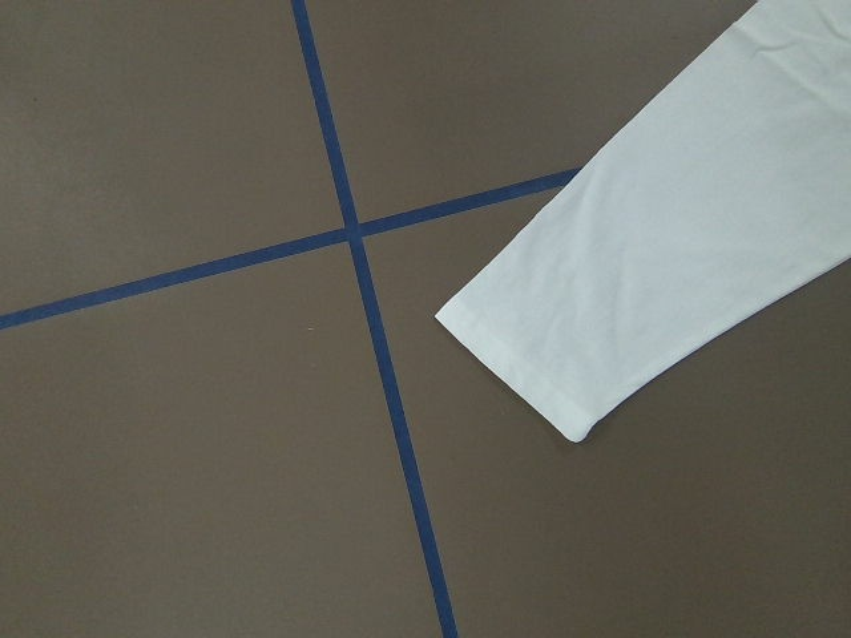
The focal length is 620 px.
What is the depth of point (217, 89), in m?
0.454
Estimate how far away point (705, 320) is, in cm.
42.7
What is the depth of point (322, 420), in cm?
43.6
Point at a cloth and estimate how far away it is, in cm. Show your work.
Position in the image: (710, 209)
Opposite edges: (618, 131), (775, 299)
Size in the image = sqrt((775 - 618)^2 + (299 - 131)^2) = 230 px
Real size: about 15.9 cm
Distance = focal length * real size / size in the image = 620 * 15.9 / 230 = 42.9 cm
